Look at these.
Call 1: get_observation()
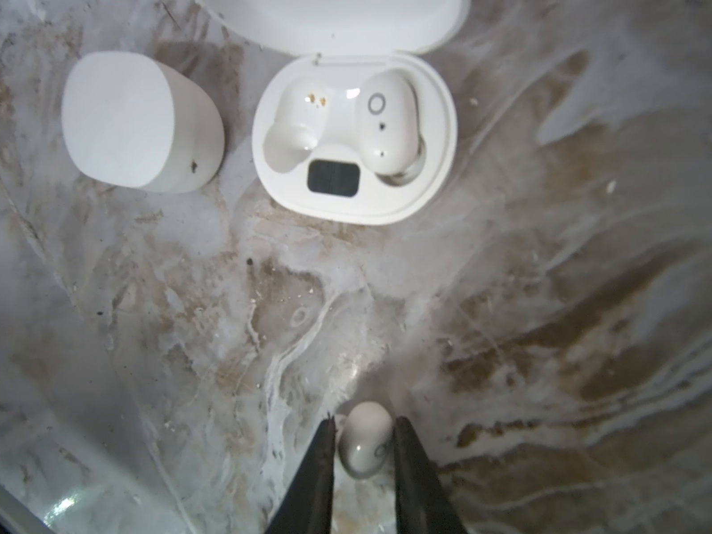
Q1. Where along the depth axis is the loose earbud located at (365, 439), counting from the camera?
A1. Approximately 9.1 cm.

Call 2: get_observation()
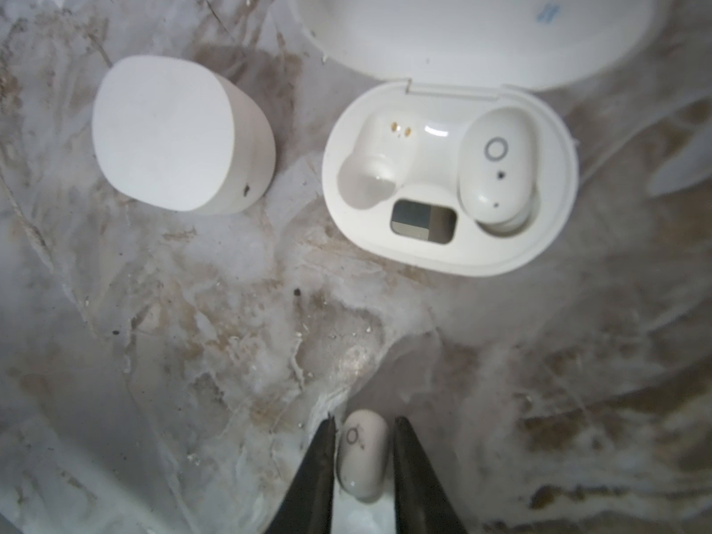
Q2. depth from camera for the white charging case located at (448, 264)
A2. Maybe 7.2 cm.

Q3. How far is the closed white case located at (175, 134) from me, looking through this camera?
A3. About 8.8 cm from the camera.

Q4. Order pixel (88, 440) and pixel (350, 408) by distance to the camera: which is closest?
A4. Pixel (350, 408) is closest.

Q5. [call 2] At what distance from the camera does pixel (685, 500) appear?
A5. About 7.3 cm.

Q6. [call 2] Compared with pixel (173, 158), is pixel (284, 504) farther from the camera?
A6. No.

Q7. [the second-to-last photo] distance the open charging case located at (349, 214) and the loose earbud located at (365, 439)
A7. 6.3 cm

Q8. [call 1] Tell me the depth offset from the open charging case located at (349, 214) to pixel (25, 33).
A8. Pixel (25, 33) sits 7.8 cm further back.

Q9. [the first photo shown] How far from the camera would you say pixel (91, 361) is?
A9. About 16.4 cm from the camera.

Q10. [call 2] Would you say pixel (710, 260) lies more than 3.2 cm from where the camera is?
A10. Yes.

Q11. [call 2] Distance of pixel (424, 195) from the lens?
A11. Roughly 7.1 cm from the viewpoint.

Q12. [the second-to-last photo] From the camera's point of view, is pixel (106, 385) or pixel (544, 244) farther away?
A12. Pixel (106, 385) is the farther one.

